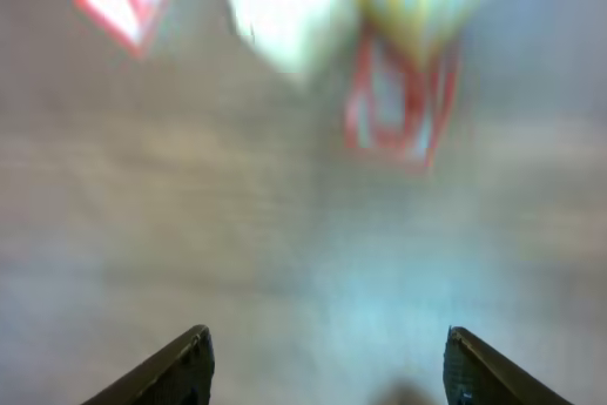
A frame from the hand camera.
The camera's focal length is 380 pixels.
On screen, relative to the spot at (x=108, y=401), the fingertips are higher.
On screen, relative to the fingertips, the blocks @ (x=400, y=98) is higher.
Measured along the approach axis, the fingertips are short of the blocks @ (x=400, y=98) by 7.1 cm.
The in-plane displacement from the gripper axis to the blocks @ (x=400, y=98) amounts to 2.7 cm right and 5.0 cm up.
